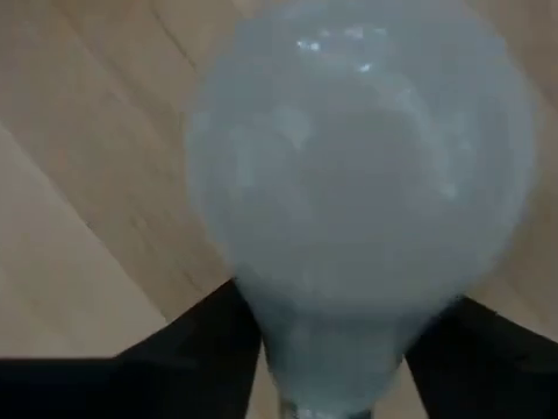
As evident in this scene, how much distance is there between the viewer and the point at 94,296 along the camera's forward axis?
5.52 inches

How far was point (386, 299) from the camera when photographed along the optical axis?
8.3cm

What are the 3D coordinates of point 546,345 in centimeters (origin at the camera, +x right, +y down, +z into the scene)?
(4.4, 2.2, 6.0)

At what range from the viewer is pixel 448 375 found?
7.3 centimetres

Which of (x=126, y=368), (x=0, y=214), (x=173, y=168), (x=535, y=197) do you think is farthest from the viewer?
(x=0, y=214)

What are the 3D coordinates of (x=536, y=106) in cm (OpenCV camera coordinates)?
(6.5, -2.6, 9.3)

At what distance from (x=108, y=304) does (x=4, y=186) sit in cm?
5.8

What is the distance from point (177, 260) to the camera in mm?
128

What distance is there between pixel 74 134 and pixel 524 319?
5.93 inches

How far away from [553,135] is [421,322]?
5.9 centimetres

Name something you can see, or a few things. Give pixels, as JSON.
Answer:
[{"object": "lightbulb", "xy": [359, 192]}]

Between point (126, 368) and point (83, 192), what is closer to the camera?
point (126, 368)

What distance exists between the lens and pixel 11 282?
149 mm

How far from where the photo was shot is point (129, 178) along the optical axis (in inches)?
5.00

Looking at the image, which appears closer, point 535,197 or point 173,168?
point 535,197

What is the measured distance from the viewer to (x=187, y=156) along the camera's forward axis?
121 mm

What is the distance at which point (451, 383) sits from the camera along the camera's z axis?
72mm

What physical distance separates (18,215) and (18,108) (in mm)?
39
